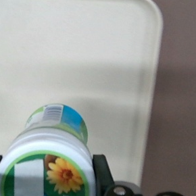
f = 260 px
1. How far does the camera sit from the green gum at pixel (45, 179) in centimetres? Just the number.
13.4
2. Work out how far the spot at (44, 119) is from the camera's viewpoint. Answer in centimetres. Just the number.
17.2
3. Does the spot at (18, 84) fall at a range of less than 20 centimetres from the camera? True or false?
false
